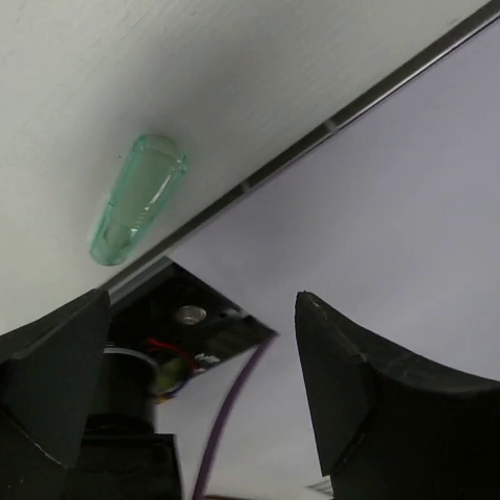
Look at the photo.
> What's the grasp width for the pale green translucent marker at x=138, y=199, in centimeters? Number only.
2.6
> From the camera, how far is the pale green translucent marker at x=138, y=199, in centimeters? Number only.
20.6
